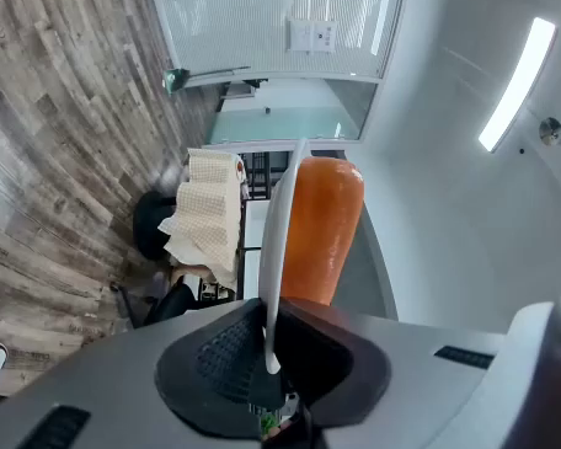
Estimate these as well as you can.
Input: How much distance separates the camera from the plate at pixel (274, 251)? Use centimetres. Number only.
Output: 9.6
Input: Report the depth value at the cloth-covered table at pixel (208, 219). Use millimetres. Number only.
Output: 830
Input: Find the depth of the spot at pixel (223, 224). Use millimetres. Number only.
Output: 826
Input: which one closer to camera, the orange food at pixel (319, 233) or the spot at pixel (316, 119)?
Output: orange food at pixel (319, 233)
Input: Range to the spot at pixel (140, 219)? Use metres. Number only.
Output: 1.060
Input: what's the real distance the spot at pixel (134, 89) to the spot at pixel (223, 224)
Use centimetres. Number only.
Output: 119.5
